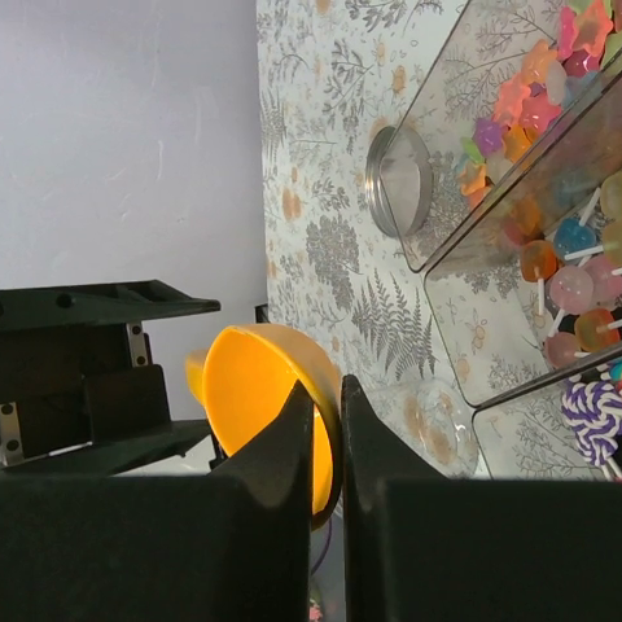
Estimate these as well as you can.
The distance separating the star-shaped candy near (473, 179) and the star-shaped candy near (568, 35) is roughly 9.2 cm.
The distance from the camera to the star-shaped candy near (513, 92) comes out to 26.3 cm.
